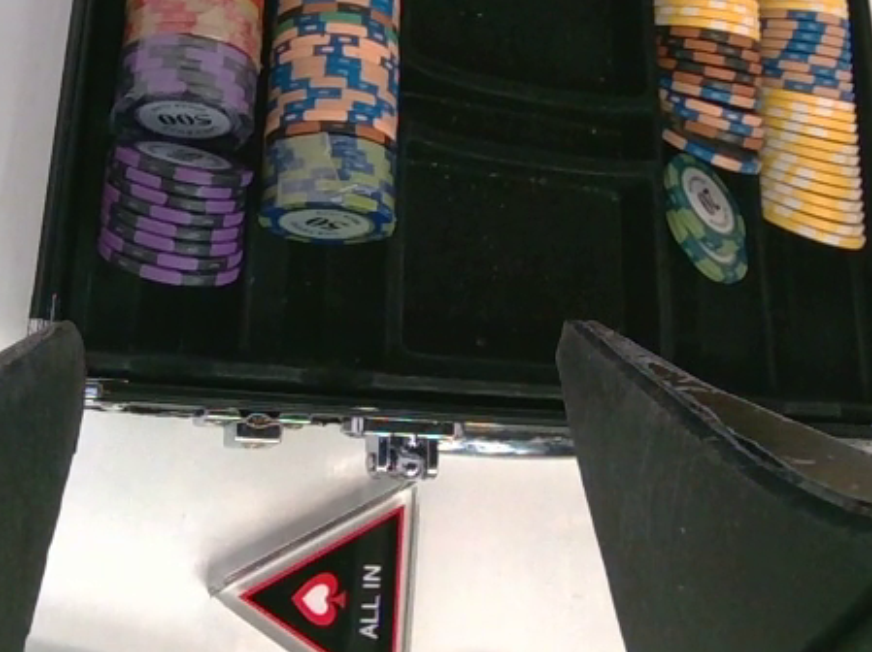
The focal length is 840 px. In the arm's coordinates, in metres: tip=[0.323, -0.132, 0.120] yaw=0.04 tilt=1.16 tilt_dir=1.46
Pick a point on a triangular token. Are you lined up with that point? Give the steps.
Triangular token: pixel (323, 594)
Spot straight below the gripper: (233, 380)
Error right in the picture ≈ 0.036 m
Error up in the picture ≈ -0.058 m
Picture right, in the arm's axes = (cos(yaw), sin(yaw)) = (cos(0.04), sin(0.04)) = (0.999, 0.040)
Picture up, in the arm's axes = (-sin(yaw), cos(yaw)) = (-0.040, 0.999)
Move = error right × picture right + error up × picture up = 0.036 × (0.999, 0.040) + (-0.058) × (-0.040, 0.999) = (0.038, -0.057) m
New position = tip + move = (0.323, -0.132) + (0.038, -0.057) = (0.361, -0.189) m
Length of the move = √(0.038² + (-0.057)²) = 0.069 m
Lined up (within 0.02 m)? 0.069 ≥ 0.02, so no
